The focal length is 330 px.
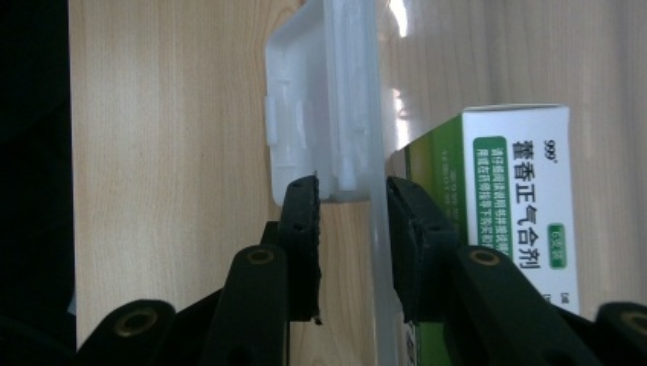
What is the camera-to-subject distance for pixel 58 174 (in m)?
0.252

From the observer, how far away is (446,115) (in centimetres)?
18.2

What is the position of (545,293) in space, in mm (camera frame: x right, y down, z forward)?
(61, 30, 90)

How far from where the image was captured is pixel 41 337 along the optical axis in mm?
251

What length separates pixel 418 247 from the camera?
0.242ft

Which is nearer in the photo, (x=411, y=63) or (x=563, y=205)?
(x=563, y=205)

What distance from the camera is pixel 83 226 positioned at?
184 mm

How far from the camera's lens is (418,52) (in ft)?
0.602

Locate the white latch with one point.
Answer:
(321, 98)

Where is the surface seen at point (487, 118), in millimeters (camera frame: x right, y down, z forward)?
(46, -18, 91)

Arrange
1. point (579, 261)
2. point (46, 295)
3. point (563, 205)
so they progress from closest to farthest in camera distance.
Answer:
point (563, 205)
point (579, 261)
point (46, 295)

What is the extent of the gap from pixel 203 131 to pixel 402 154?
110mm

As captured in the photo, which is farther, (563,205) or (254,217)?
(254,217)

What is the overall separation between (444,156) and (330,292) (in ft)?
0.368

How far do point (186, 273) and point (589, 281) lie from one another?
0.217m

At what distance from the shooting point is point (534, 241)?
0.090 meters

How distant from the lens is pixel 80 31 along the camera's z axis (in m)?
0.187

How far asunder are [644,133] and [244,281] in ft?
0.740
